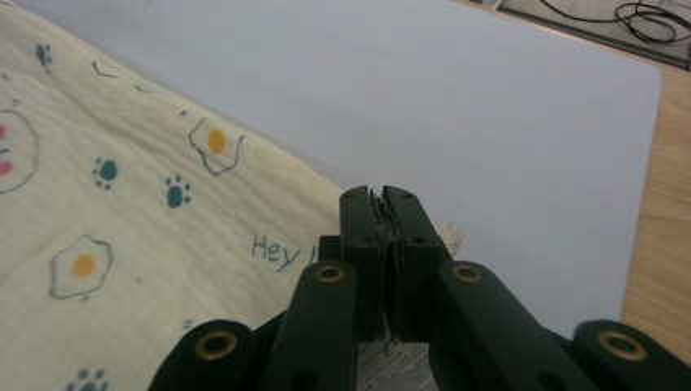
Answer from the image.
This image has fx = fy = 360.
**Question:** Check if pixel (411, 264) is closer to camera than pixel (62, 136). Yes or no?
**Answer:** yes

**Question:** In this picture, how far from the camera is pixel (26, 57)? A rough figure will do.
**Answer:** 21cm

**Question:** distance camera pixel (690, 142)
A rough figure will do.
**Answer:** 22cm

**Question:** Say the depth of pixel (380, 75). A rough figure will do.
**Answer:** 23cm

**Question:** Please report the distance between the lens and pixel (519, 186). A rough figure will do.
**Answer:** 19cm

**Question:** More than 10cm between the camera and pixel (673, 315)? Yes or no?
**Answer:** yes

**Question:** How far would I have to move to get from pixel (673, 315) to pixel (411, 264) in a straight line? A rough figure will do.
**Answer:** 17cm

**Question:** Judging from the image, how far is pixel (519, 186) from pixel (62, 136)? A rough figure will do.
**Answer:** 25cm

